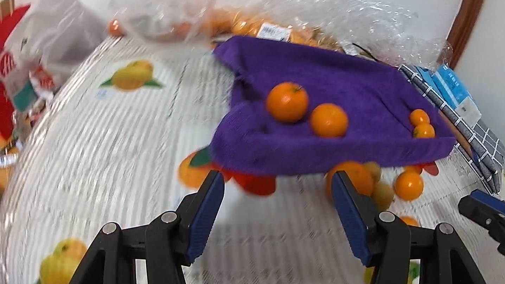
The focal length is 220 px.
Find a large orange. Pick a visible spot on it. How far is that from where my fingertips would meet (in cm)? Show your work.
Where the fingertips would meet: pixel (277, 175), depth ≈ 13.1 cm
Large orange: pixel (329, 120), depth ≈ 21.1 cm
Forward = object depth - fingertip depth = 21.1 - 13.1 = 8.0 cm
Right of the fingertips ≈ 5.2 cm
Down from the fingertips ≈ -3.4 cm
Distance = √(forward² + right² + down²) = √(8.0² + 5.2² + (-3.4)²) = 10.1 cm
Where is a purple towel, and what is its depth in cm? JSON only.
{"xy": [378, 99], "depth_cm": 33.5}
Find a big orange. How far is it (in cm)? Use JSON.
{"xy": [409, 183], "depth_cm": 18.2}
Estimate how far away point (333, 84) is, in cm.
32.9
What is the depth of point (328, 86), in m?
0.320
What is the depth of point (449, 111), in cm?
30.8
